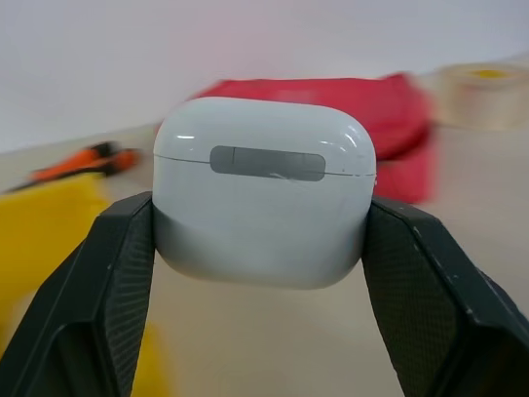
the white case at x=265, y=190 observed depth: 8.6 centimeters
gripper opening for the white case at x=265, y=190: 5.0 centimeters
